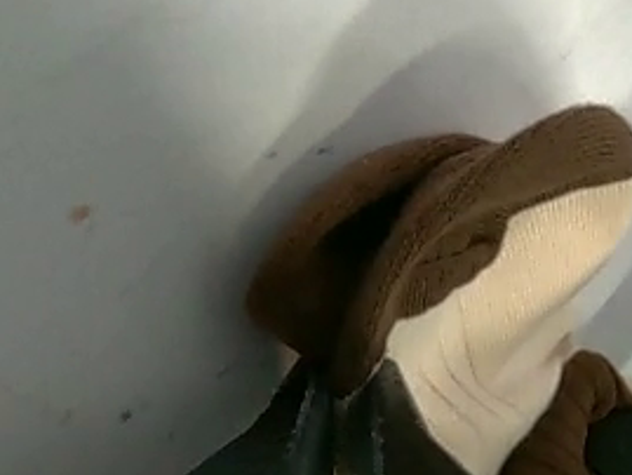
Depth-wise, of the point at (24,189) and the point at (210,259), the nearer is the point at (24,189).
